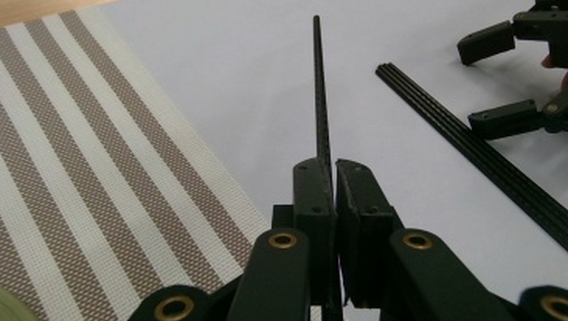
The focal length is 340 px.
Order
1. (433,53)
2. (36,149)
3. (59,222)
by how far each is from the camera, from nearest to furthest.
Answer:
(59,222)
(36,149)
(433,53)

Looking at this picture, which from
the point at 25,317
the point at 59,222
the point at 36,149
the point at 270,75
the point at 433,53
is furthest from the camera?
the point at 433,53

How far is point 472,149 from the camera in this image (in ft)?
0.75

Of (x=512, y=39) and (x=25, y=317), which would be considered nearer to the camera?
(x=25, y=317)

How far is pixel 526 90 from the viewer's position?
27.8 centimetres

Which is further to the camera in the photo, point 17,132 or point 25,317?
point 17,132

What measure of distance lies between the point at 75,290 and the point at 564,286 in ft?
0.85

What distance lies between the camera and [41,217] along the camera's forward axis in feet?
0.57

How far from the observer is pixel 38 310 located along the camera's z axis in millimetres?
151

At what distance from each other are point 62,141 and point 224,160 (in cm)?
9.2

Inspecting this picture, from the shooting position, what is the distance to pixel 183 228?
0.18m

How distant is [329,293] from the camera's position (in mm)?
80

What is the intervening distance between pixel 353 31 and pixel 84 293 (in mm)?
267

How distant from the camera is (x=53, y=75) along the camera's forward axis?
22.6 cm

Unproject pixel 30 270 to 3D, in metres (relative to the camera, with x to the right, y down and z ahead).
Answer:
(-0.118, 0.051, 0.160)

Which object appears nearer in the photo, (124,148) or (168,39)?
(124,148)

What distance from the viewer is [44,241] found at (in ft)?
0.55

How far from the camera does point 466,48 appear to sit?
10.83 inches

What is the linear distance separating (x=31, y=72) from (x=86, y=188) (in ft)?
0.33

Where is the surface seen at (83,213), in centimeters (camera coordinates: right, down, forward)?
(-10.4, 2.7, 17.7)

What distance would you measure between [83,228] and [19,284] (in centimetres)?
3.3

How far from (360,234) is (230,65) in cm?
20.3

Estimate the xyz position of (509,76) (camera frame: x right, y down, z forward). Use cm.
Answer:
(19.8, -7.3, 28.6)
